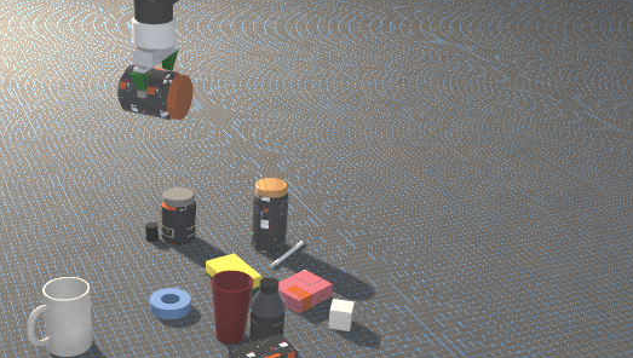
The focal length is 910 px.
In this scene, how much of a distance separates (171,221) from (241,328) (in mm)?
347

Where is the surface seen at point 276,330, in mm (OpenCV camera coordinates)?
(-62, 236, 1403)

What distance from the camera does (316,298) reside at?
1559 millimetres

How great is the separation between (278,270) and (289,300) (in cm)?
13.3

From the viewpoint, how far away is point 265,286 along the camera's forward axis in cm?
138.2

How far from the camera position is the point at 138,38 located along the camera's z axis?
142.1 cm

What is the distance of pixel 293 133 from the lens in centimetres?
229.9

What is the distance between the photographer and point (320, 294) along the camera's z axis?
156.3 centimetres

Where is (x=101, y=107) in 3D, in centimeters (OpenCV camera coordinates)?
(-56.7, -18.9, 237.9)

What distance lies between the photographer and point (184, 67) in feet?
8.991

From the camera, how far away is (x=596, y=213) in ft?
6.521

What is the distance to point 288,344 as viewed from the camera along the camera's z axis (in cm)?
134.1
